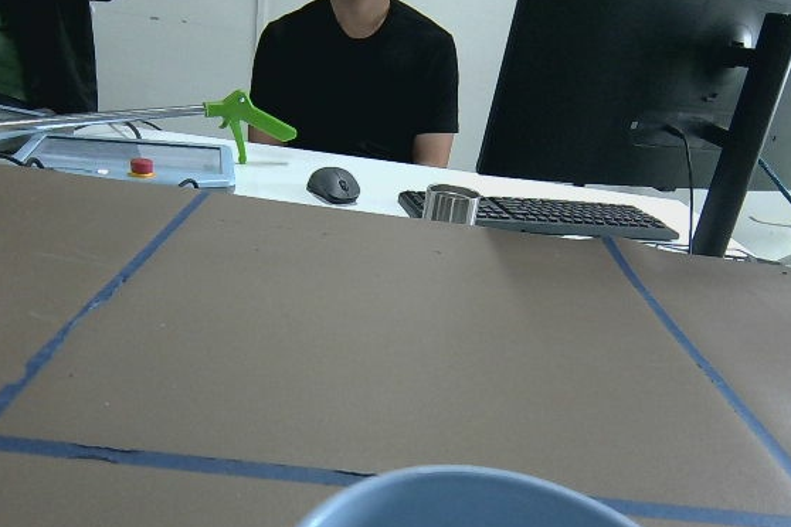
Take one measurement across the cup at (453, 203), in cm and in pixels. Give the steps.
True span: about 5.6 cm
Opposite edges: (424, 200), (476, 207)
Apparent span = sqrt((476 - 424)^2 + (207 - 200)^2) = 52 px
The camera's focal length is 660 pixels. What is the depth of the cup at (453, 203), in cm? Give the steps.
Depth = focal length * true span / apparent span = 660 * 5.6 / 52 = 71.1 cm
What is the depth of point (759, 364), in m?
0.462
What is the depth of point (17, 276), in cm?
42.5
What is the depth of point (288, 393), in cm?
34.8
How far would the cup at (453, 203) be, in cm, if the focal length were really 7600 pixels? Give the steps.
Depth = focal length * true span / apparent span = 7600 * 5.6 / 52 = 818.5 cm
